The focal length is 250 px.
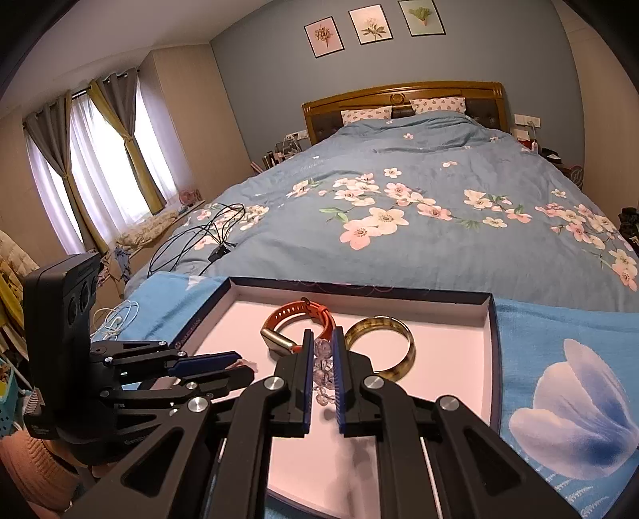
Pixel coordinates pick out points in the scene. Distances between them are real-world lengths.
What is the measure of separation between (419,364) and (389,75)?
7.349 feet

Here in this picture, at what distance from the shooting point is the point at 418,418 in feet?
0.206

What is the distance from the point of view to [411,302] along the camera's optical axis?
0.209 meters

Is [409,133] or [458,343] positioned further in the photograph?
[409,133]

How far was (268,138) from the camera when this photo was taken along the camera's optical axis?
2.397 m

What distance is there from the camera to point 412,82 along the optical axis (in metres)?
1.440

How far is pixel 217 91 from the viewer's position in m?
2.028

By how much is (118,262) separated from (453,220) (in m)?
2.251

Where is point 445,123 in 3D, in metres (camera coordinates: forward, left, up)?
(1.256, -0.836, 1.034)

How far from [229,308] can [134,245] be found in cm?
206.9

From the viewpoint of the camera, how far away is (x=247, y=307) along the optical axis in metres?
0.294

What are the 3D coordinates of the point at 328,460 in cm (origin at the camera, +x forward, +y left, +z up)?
(13.6, -0.5, -12.8)

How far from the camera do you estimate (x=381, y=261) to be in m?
0.407

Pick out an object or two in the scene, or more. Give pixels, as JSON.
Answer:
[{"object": "amber bangle", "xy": [379, 345]}, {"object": "clear bead bracelet", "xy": [322, 371]}]

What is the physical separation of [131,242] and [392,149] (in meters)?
2.125

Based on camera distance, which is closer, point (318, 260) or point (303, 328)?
point (303, 328)

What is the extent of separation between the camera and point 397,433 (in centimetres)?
5.2

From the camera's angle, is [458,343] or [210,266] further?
[210,266]
